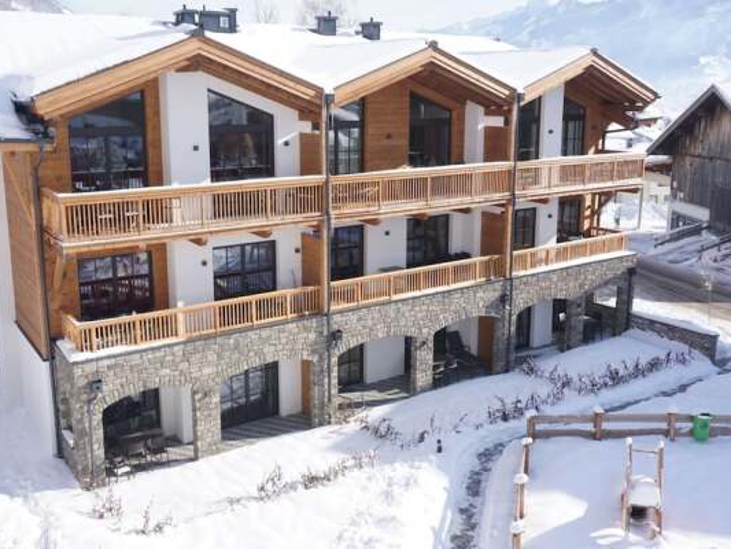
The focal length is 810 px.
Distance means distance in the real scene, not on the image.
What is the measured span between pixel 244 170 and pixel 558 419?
389 inches

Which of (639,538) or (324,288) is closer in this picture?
(639,538)

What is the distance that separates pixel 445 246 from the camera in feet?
83.0

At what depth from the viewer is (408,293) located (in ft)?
73.0

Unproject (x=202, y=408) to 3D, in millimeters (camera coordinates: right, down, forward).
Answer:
(-3816, 3126, 18839)

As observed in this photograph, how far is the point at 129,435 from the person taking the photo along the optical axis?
62.9ft

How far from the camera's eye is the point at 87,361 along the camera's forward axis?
16979 mm

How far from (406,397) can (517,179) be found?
23.2 feet

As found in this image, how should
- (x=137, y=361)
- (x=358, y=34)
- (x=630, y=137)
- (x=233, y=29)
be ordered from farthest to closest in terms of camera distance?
(x=630, y=137), (x=358, y=34), (x=233, y=29), (x=137, y=361)

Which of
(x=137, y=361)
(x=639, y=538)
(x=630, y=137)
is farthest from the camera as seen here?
(x=630, y=137)

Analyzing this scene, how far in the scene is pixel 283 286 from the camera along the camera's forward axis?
70.3ft

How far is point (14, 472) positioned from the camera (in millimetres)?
17872

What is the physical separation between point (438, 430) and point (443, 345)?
564 cm

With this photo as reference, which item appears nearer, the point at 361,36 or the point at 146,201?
the point at 146,201

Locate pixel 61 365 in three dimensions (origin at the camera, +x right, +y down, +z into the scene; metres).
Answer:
(-6.77, 2.03, 17.85)

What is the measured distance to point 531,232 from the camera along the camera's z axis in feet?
87.7

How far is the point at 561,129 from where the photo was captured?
87.0ft

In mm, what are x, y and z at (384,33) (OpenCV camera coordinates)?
(698, -8777, 29539)

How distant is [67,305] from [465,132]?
496 inches

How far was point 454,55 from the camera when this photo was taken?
70.2 feet

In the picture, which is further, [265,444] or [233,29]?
[233,29]

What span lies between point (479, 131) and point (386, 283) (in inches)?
234

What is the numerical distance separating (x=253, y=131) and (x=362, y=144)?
11.2 feet
